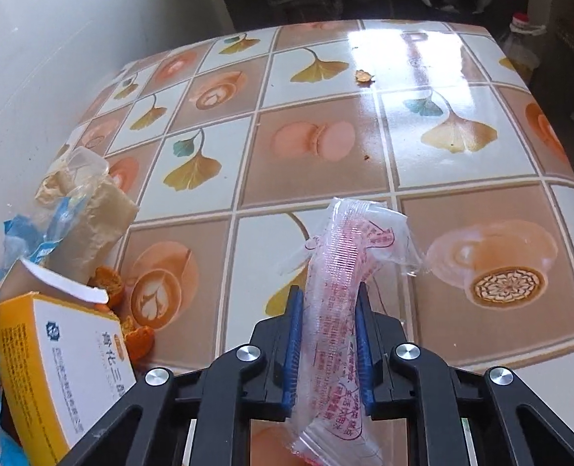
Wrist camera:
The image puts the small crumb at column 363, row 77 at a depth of 260 mm.
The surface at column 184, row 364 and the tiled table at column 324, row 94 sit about 252 mm from each other.
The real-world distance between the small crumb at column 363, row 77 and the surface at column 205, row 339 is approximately 263 mm.
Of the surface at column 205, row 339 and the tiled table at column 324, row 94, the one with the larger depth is the tiled table at column 324, row 94.
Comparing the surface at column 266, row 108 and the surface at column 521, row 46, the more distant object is the surface at column 521, row 46.
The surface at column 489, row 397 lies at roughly 53 mm from the camera.
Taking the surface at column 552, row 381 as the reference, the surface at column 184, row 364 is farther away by 74 mm.
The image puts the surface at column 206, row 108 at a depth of 311 mm.
